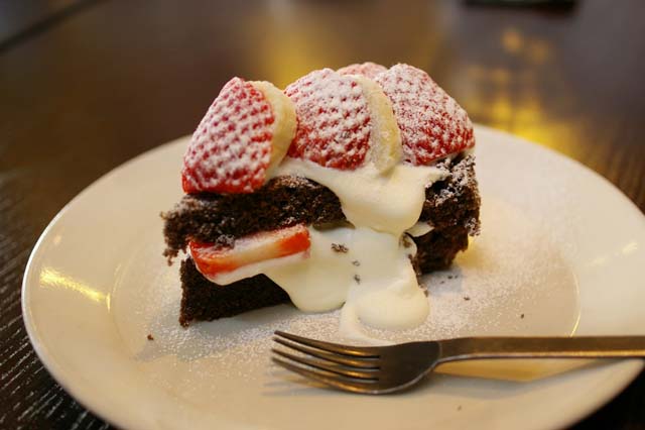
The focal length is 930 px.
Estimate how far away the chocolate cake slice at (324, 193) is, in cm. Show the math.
Edges: (164, 215), (479, 213)
True span ≈ 12.1 cm
Span in pixels = √((479 - 164)² + (215 - 213)²) = 315 px
Depth = focal length · true span / span in pixels = 930 · 12.1 / 315 = 35.7 cm
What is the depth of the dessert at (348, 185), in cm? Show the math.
Edges: (164, 214), (480, 214)
True span ≈ 12.2 cm
Span in pixels = 480 - 164 = 316 px
Depth = focal length · true span / span in pixels = 930 · 12.2 / 316 = 35.9 cm
